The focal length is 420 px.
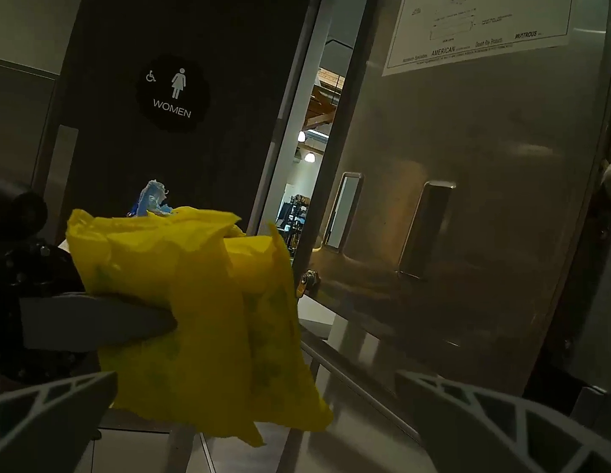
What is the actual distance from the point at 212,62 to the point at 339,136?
1.378m

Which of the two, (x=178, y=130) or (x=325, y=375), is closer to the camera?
(x=325, y=375)

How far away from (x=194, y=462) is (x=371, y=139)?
5.827ft

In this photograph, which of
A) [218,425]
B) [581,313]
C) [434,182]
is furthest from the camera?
[434,182]

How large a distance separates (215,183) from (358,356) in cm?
146.3

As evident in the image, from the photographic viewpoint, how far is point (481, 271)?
315mm

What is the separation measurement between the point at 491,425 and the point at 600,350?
208mm

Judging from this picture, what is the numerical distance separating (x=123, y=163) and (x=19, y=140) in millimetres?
508

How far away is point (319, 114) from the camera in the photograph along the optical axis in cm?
381.2

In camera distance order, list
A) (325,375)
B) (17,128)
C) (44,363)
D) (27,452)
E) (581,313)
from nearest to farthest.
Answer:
1. (27,452)
2. (44,363)
3. (581,313)
4. (325,375)
5. (17,128)

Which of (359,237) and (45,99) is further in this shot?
(45,99)

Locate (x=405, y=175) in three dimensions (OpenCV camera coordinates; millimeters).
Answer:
(96, -59, 403)

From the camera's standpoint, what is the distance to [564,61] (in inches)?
11.43

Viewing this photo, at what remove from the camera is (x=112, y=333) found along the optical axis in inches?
6.46

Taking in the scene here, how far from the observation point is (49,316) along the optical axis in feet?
0.562

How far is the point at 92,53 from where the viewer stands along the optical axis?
4.886ft

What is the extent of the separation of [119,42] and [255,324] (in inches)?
68.15

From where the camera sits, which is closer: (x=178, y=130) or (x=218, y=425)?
(x=218, y=425)

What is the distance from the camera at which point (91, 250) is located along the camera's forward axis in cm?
16.5

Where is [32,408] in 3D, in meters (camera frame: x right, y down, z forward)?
(-0.054, 0.034, 0.071)

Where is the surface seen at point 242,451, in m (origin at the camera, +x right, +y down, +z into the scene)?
(-0.298, 1.069, 1.925)

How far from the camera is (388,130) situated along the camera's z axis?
0.436 m

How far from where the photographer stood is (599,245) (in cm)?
24.6
